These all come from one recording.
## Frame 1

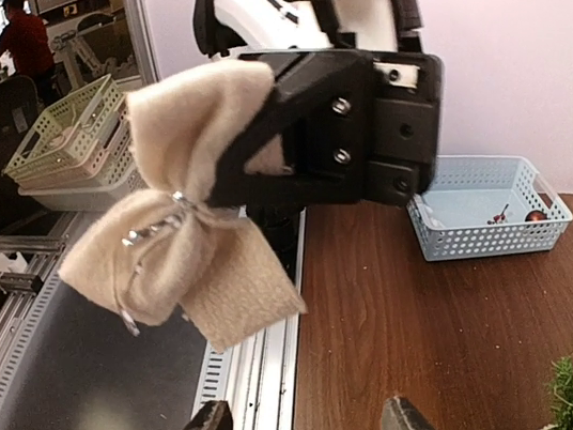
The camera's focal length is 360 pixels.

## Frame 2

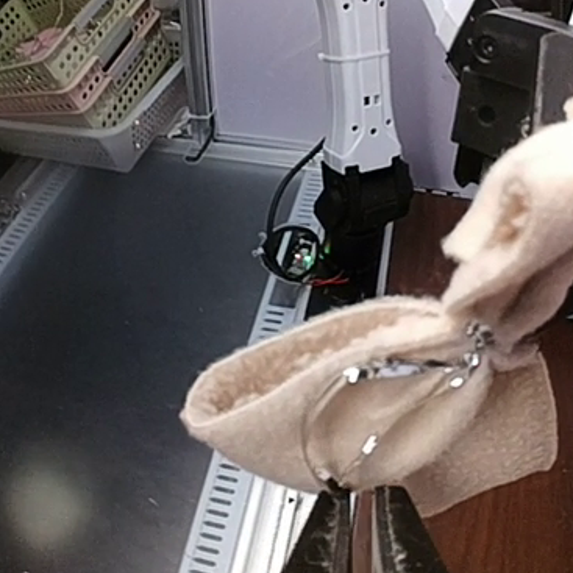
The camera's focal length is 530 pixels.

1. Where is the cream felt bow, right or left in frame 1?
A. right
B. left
B
